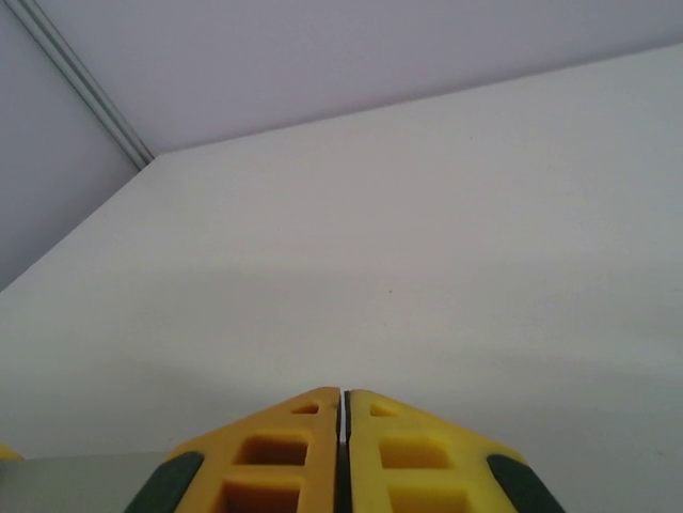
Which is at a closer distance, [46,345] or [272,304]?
[272,304]

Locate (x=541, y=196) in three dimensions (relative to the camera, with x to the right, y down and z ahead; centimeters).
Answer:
(12.8, -3.9, 26.9)

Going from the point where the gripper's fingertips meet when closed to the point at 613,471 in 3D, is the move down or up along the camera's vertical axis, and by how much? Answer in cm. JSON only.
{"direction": "down", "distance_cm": 4.3}

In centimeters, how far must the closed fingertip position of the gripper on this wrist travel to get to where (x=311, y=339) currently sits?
16.6

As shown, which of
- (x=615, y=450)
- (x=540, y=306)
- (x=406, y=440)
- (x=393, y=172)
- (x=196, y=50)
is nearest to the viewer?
(x=406, y=440)

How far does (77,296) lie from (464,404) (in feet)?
1.360

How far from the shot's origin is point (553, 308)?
0.208 metres

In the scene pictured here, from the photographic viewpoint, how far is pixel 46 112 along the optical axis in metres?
0.642

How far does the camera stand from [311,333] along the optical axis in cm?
26.2

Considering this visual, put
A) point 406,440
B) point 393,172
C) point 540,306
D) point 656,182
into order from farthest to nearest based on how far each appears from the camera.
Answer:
point 393,172, point 656,182, point 540,306, point 406,440

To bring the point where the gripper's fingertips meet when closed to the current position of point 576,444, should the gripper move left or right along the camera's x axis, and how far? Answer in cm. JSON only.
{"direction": "right", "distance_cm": 9.0}

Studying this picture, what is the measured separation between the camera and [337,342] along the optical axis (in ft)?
0.813

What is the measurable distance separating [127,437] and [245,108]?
1.582 feet

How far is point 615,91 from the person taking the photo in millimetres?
320

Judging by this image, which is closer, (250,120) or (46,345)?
(46,345)

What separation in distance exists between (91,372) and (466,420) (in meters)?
0.291

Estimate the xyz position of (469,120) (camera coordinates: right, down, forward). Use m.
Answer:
(0.114, -0.123, 0.377)

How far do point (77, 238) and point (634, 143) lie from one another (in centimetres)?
63.2

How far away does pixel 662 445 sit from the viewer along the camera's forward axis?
5.93 inches

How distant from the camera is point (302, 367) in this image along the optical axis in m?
0.245

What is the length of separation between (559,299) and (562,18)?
1.068 feet

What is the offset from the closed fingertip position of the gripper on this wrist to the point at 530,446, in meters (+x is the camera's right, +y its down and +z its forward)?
(0.075, 0.041, 0.074)

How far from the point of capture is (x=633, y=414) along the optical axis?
0.161 m

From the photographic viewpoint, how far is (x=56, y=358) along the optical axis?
36.1 centimetres

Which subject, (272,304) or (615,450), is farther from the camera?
(272,304)

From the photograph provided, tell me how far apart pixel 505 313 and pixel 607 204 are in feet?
0.314

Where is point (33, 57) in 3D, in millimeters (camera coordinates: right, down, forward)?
(-466, -298, 621)
